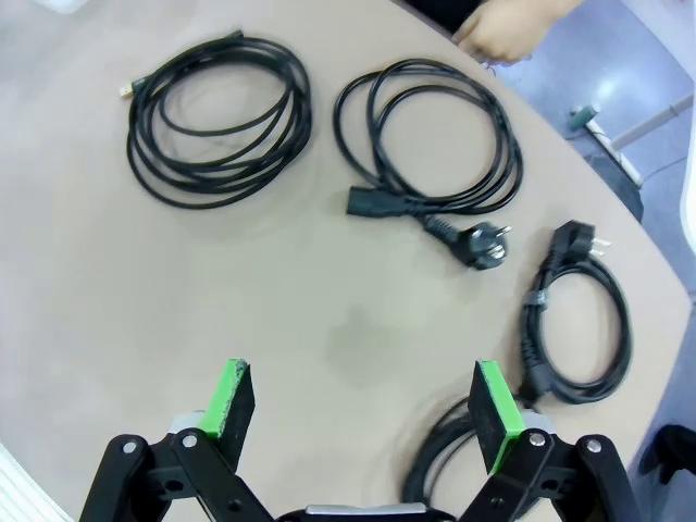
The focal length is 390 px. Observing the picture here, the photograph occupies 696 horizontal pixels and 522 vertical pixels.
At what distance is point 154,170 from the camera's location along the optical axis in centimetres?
28.6

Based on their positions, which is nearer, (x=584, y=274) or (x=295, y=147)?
(x=295, y=147)

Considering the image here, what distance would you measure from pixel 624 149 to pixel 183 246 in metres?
1.976

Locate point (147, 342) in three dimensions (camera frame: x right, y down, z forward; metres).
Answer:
(-0.157, 0.055, 0.274)

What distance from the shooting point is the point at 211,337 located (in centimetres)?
28.3

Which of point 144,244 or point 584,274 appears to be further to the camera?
point 584,274

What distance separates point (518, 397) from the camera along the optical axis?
0.311 m

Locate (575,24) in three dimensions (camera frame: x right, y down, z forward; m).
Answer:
(1.286, -1.402, 1.648)

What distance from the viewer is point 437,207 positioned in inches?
12.64

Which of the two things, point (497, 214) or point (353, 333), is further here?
point (497, 214)

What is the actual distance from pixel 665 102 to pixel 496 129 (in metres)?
2.458

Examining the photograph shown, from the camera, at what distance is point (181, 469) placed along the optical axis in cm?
8.6

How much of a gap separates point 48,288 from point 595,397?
19.78 inches

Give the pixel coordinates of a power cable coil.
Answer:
(430, 143)

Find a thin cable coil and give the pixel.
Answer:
(219, 121)

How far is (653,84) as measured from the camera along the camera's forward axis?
5.619ft

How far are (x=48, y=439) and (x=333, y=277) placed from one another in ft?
0.955

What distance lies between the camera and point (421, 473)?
279 millimetres

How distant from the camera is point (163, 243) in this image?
28.7cm
